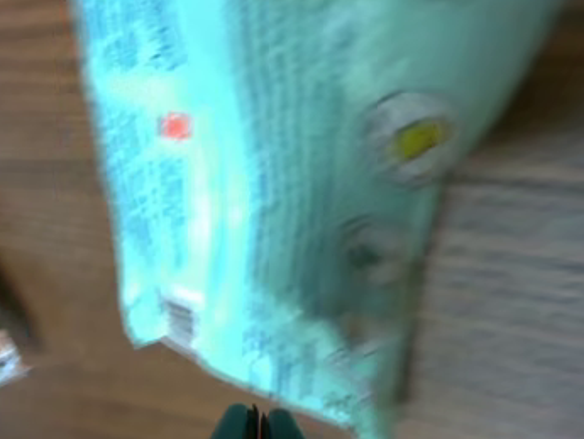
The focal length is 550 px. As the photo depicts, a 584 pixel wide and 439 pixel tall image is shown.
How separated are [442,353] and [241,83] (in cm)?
7.9

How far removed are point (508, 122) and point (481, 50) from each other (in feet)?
0.057

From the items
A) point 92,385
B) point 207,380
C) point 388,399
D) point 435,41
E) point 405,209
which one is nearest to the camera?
point 435,41

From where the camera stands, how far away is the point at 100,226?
157 millimetres

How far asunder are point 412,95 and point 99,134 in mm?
86

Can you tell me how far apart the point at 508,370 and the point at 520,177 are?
4.8 cm

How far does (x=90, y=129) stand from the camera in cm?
13.8

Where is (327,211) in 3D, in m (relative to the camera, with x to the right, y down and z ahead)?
(0.006, -0.001, 0.100)

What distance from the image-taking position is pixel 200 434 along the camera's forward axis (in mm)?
197

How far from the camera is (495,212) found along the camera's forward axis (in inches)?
4.13

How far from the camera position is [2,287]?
0.202 meters

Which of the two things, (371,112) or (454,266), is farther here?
(454,266)

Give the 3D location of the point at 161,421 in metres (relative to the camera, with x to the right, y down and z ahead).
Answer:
(-0.050, 0.077, 0.204)

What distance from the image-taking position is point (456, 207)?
10.8cm

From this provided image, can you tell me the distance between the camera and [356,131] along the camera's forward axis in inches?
3.54

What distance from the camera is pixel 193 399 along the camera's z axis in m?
0.186

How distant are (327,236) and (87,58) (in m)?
0.072

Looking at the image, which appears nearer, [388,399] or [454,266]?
[454,266]

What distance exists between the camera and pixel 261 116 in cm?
9.0

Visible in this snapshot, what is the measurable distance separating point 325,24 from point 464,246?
54 mm

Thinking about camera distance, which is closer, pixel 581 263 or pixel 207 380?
pixel 581 263

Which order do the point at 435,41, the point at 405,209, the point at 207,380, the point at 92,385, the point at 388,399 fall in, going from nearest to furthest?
the point at 435,41
the point at 405,209
the point at 388,399
the point at 207,380
the point at 92,385

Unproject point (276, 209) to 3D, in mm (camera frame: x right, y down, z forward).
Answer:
(-3, -2, 100)
